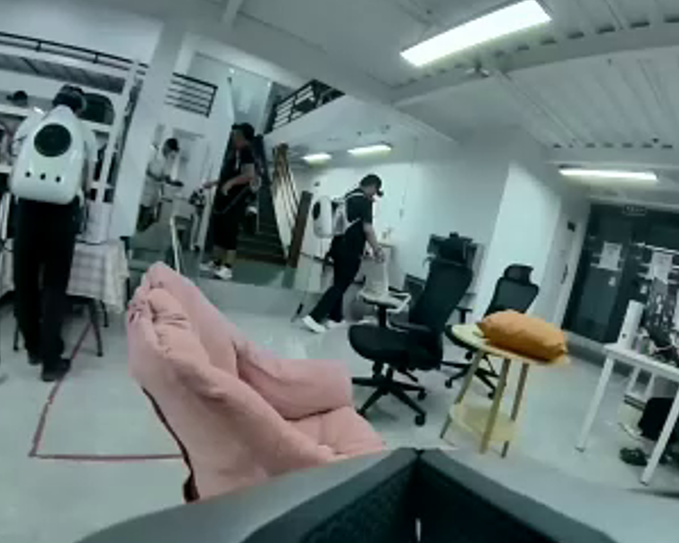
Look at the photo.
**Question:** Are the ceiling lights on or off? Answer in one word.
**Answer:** On

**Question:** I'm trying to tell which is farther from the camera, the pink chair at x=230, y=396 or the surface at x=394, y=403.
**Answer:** the surface at x=394, y=403

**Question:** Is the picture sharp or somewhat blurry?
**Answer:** Somewhat blurry

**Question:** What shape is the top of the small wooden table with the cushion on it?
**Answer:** Round

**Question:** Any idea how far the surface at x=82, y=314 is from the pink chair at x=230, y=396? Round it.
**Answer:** around 2.5 m

